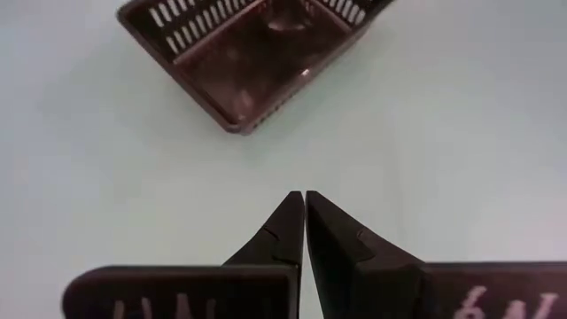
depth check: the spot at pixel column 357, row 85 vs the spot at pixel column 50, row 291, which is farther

Probably the spot at pixel column 357, row 85.

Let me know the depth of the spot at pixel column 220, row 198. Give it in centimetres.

The depth is 19.2 cm.

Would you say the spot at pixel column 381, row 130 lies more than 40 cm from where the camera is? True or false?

false

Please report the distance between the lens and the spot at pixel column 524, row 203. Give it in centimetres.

19.9 cm.

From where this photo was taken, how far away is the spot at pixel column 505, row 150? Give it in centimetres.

Its depth is about 21.1 cm.

